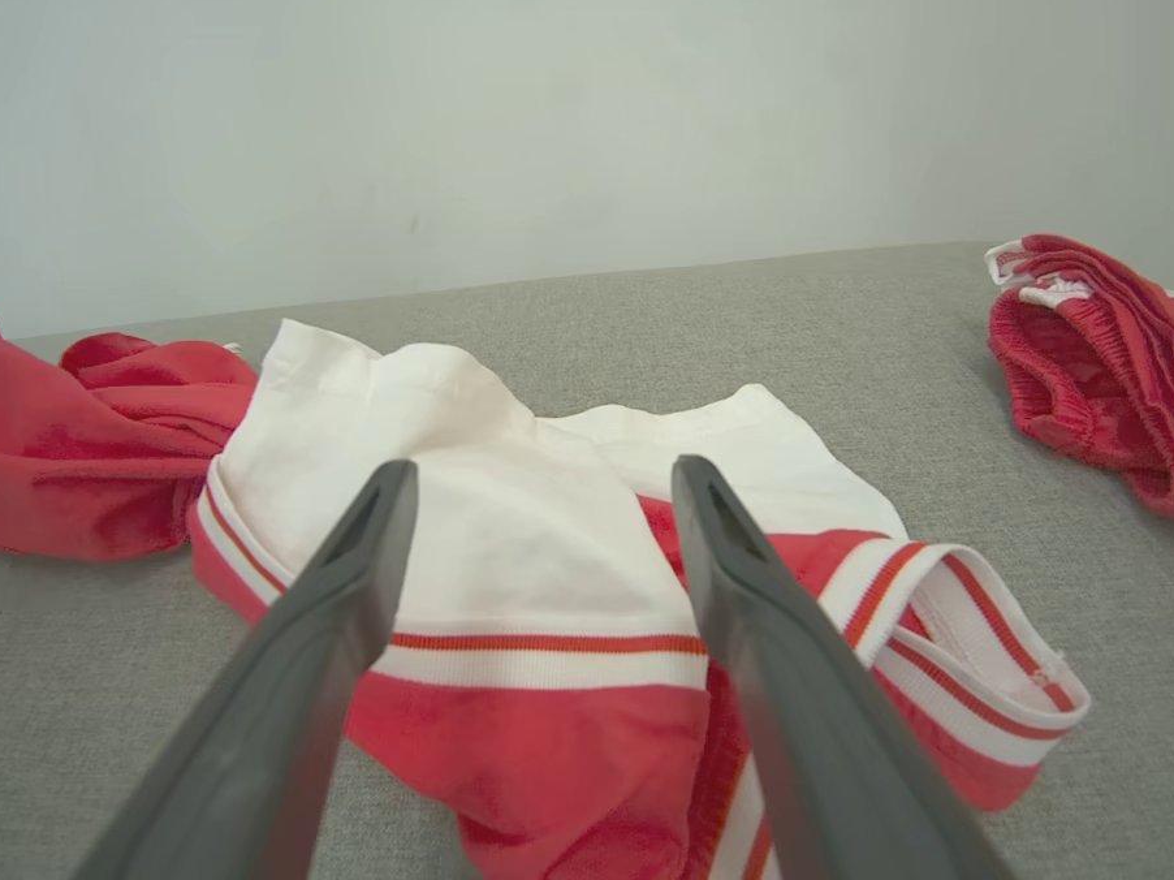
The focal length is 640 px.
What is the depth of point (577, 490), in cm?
19.0
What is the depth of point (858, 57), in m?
0.530
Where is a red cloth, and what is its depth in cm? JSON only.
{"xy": [25, 454], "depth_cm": 22.8}
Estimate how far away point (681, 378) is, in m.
0.302
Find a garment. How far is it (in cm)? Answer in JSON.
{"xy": [540, 699], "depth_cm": 14.9}
